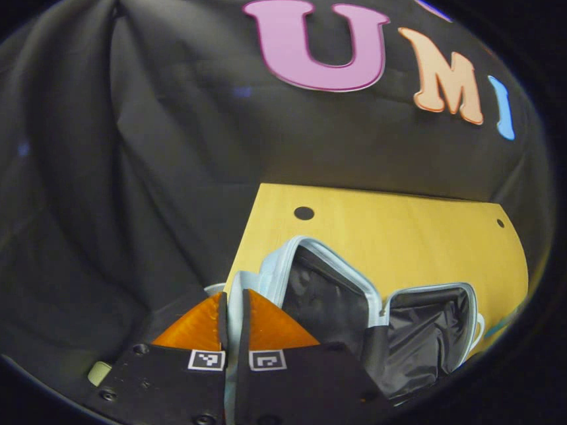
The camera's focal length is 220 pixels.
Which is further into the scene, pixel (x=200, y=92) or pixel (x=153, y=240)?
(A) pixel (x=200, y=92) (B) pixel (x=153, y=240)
B
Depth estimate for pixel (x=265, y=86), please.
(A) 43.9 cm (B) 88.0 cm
A
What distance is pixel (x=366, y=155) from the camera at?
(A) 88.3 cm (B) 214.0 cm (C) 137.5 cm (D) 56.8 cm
D
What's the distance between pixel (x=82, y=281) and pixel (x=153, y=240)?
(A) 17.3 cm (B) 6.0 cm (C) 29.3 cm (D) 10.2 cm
C
